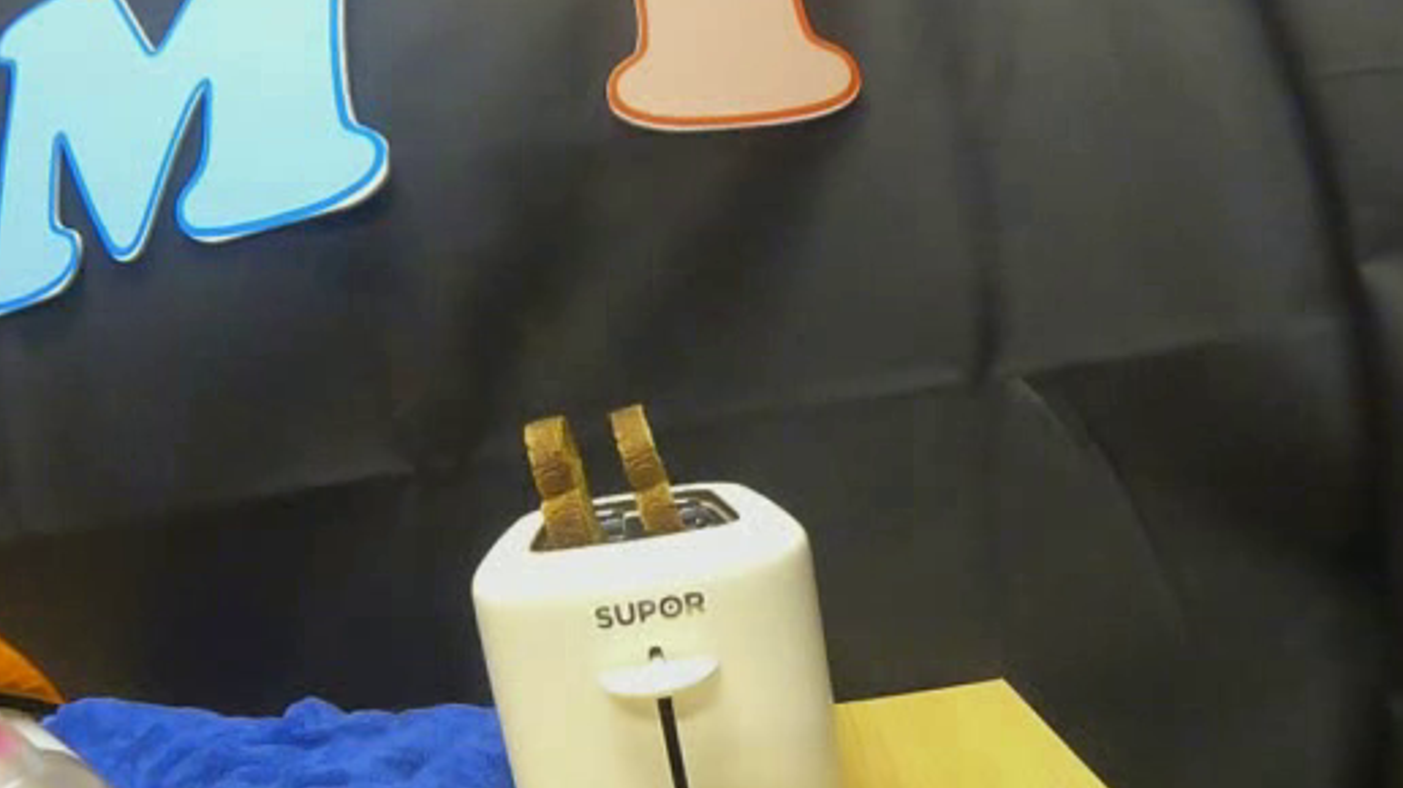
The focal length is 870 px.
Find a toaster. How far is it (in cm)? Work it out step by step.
Location: (653, 645)
Opposite edges: (493, 692), (823, 637)
Apparent span = sqrt((823 - 493)^2 + (692 - 637)^2) = 335 px
True span ≈ 11.7 cm
Depth = focal length * true span / apparent span = 870 * 11.7 / 335 = 30.4 cm
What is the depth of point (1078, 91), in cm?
46.5
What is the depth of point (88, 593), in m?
0.499
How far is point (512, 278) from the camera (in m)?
0.496
